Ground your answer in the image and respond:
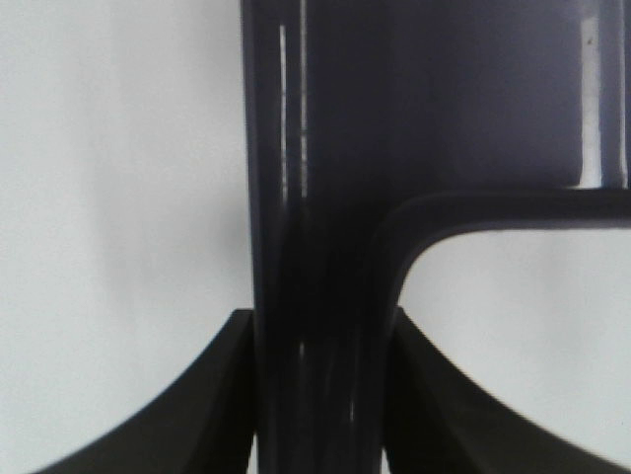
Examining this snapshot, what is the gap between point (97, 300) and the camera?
0.190 m

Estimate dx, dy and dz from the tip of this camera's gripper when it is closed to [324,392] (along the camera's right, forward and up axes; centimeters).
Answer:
(0.3, 0.3, -1.3)

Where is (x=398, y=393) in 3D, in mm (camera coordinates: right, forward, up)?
(17, 96, -35)

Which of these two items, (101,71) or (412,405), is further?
(101,71)

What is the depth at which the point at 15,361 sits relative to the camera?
0.630ft

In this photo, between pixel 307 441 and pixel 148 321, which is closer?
pixel 307 441

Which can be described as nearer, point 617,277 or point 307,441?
point 307,441

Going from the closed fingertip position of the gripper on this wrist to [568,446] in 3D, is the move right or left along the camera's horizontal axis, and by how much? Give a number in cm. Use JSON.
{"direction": "right", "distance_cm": 3.4}

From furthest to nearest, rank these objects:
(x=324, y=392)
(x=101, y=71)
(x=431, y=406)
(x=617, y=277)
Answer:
1. (x=617, y=277)
2. (x=101, y=71)
3. (x=324, y=392)
4. (x=431, y=406)

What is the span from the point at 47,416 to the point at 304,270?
149 millimetres

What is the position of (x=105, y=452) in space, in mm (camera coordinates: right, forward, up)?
(-27, 64, -31)

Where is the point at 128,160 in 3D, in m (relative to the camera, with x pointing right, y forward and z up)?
(-0.068, 0.179, 0.020)

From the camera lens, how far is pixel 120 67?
0.563 feet

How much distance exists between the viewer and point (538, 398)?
0.710ft

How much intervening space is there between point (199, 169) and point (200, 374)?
0.108 m

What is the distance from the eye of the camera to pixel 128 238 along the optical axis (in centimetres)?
18.5

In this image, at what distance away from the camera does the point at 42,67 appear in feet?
0.557

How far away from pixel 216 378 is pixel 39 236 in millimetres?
131

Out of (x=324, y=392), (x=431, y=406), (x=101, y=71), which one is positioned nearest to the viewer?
(x=431, y=406)

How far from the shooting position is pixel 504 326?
20.7cm

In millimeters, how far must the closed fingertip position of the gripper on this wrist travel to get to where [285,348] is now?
7

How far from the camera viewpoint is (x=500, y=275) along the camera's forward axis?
0.202 m

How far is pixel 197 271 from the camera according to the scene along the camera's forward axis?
0.625 feet

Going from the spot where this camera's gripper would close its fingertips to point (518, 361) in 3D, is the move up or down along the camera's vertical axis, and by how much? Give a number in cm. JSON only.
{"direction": "down", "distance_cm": 3.1}

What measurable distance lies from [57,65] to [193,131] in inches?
1.97

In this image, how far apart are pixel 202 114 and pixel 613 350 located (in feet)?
0.656

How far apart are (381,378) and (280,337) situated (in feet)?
0.086
